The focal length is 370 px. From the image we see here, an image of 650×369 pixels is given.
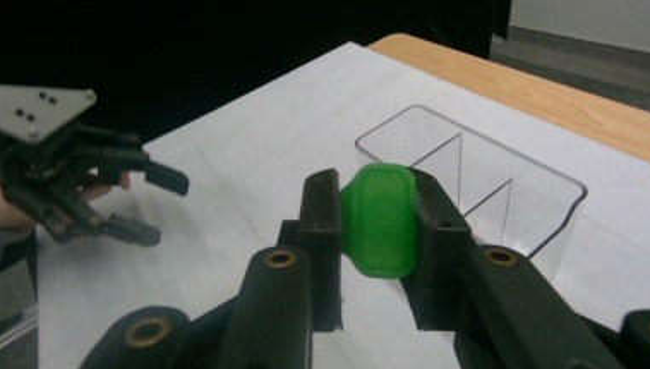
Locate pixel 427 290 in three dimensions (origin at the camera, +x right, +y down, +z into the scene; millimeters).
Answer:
(22, 23, 79)

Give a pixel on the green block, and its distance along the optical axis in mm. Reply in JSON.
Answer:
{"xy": [381, 220], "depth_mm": 89}

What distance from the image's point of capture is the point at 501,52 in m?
1.973

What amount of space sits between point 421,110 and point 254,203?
0.655 feet

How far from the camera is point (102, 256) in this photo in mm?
378

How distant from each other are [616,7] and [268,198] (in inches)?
76.84

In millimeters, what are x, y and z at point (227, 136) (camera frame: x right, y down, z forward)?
(-127, -62, 486)

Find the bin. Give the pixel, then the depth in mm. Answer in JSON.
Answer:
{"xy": [486, 186], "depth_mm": 252}

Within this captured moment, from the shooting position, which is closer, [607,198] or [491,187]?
[491,187]

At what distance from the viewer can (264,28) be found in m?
0.930

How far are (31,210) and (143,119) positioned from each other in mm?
601

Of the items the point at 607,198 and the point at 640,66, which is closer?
the point at 607,198

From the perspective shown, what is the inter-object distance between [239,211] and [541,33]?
2.094 meters

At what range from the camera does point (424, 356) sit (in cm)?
24.2

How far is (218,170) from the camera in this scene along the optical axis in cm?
43.9

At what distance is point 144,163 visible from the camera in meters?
0.333

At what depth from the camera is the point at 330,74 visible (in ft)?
1.794

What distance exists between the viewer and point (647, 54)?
5.032ft
